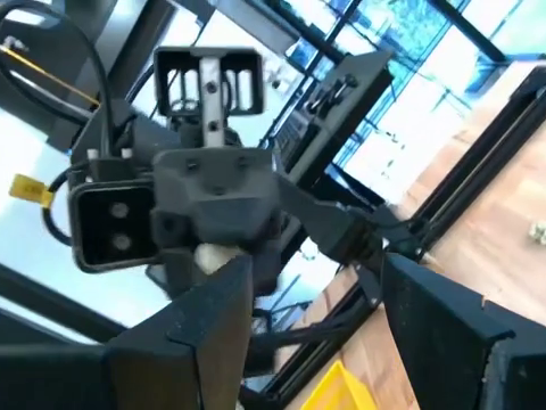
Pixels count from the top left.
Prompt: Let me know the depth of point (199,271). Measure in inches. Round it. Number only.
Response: 7

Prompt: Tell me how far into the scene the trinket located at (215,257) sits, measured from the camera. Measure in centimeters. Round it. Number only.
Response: 18

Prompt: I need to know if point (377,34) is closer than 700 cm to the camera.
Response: yep

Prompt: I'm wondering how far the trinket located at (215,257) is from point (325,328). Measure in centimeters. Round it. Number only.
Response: 50

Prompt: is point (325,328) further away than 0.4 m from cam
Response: yep

